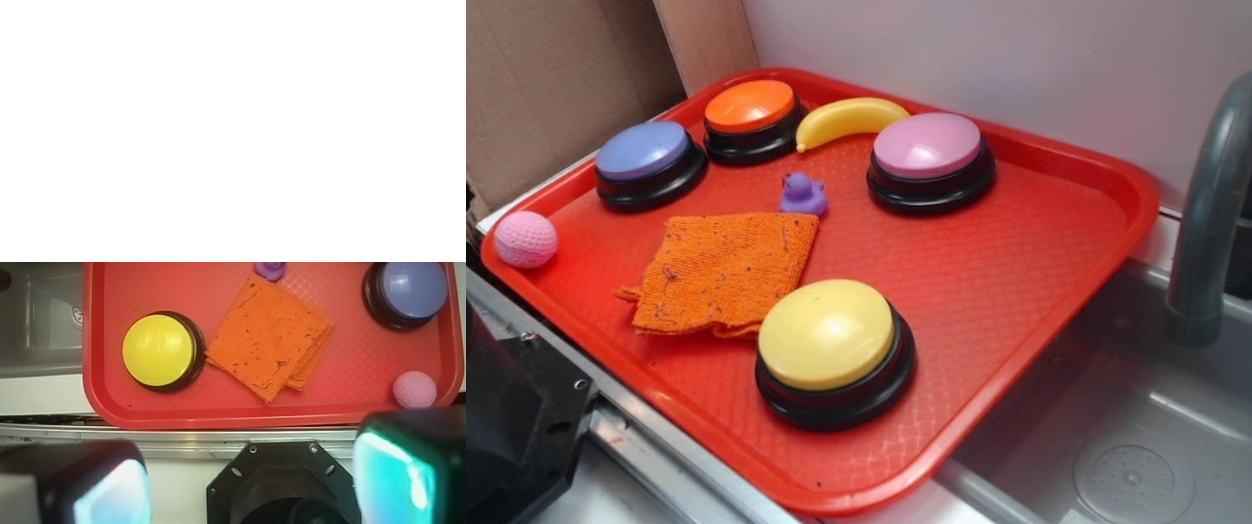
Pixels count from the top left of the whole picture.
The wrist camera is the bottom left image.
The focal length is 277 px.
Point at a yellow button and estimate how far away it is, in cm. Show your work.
Location: (160, 350)
Opposite edges: (122, 351), (204, 351)
Apparent size = 204 − 122 = 82 px
Physical size ≈ 7.9 cm
Depth = focal length × physical size ÷ apparent size = 277 × 7.9 ÷ 82 = 26.7 cm
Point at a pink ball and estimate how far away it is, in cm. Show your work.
Location: (414, 390)
Opposite edges: (392, 389), (437, 389)
Apparent size = 437 − 392 = 45 px
Physical size ≈ 4.7 cm
Depth = focal length × physical size ÷ apparent size = 277 × 4.7 ÷ 45 = 28.9 cm
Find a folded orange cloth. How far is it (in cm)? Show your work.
Location: (269, 340)
Opposite edges: (244, 385), (296, 296)
Apparent size = √((296 − 244)² + (385 − 296)²) = 103 px
Physical size ≈ 10.5 cm
Depth = focal length × physical size ÷ apparent size = 277 × 10.5 ÷ 103 = 28.2 cm
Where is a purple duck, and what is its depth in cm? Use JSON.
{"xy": [269, 265], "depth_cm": 28.2}
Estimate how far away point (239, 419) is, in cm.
28.2
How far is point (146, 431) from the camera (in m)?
0.287
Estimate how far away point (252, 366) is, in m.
0.280
